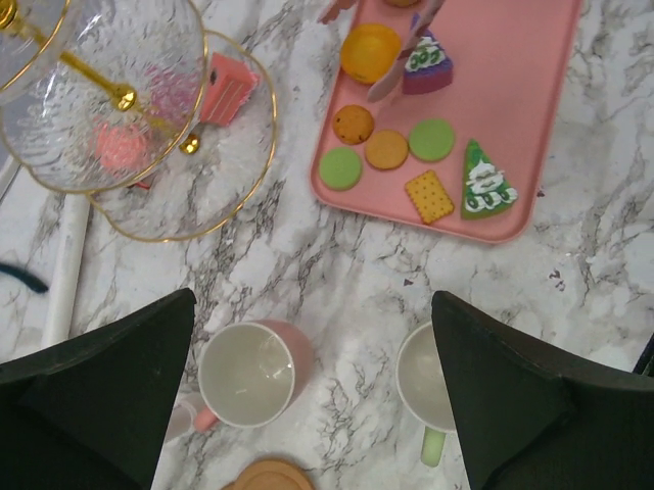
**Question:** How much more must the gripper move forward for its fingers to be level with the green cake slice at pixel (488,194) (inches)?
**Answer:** About 7.2 in.

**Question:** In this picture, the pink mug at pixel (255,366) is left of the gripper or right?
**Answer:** Left.

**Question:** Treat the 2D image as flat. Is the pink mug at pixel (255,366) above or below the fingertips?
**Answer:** Below.

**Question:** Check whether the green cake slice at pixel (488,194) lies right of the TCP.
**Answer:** Yep.

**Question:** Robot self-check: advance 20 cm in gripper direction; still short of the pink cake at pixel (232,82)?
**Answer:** Yep.

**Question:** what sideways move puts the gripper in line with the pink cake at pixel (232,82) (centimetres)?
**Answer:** Left 9.1 cm.

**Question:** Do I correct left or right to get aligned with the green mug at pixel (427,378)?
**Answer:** Right.

